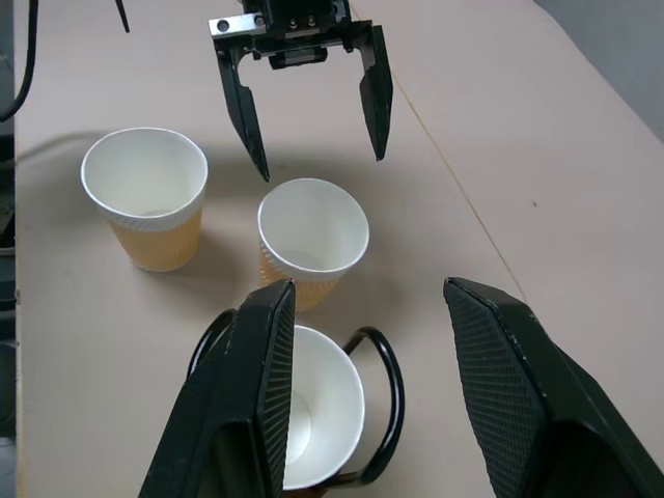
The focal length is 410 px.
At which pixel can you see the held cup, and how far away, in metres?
(310, 416), 0.266 metres

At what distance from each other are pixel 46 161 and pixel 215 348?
34.9 cm

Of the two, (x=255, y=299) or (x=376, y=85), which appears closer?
(x=255, y=299)

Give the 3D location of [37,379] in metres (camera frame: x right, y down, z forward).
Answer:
(-0.185, 0.083, 0.257)

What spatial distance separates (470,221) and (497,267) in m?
0.05

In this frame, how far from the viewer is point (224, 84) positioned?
23.1 centimetres

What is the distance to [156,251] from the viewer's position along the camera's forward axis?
280 mm

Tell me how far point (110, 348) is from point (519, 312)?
27.8 centimetres

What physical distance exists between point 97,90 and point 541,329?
43.2 centimetres

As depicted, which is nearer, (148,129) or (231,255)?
(148,129)

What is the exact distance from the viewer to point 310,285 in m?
0.27

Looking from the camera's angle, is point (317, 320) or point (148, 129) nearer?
point (148, 129)

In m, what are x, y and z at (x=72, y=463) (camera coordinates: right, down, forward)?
(-0.152, 0.127, 0.240)

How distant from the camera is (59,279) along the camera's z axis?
29.0cm

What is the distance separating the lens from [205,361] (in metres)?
0.07

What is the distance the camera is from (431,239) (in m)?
0.39

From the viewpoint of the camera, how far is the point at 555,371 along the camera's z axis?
0.06 meters

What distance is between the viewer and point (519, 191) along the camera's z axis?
46.2 cm
